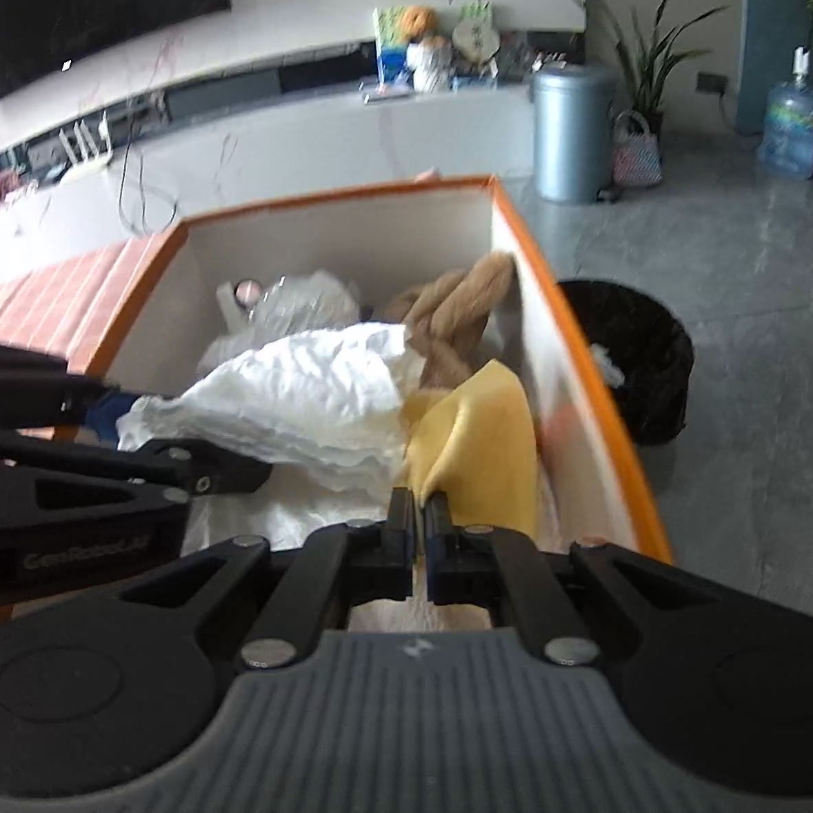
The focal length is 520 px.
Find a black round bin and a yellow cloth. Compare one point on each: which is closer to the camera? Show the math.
Black round bin: at (645, 341), depth ≈ 66.6 cm
Yellow cloth: at (473, 444), depth ≈ 15.4 cm
Compare the depths: 15.4 < 66.6
Answer: yellow cloth
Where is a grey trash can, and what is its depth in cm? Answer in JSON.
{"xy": [573, 145], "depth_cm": 129.8}
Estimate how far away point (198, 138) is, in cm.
130.8
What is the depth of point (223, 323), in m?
0.349
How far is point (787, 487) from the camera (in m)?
0.687
